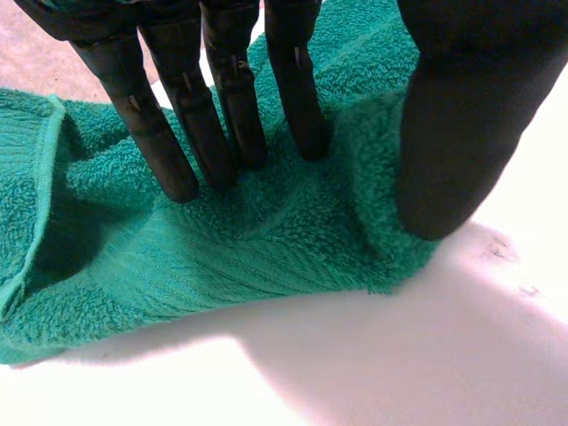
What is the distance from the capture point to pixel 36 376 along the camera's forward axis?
162 millimetres

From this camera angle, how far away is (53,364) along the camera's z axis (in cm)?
16.3

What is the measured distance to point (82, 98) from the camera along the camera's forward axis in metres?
0.588

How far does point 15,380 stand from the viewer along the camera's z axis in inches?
6.44

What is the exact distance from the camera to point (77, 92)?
58.2 centimetres

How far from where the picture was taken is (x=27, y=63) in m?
0.535
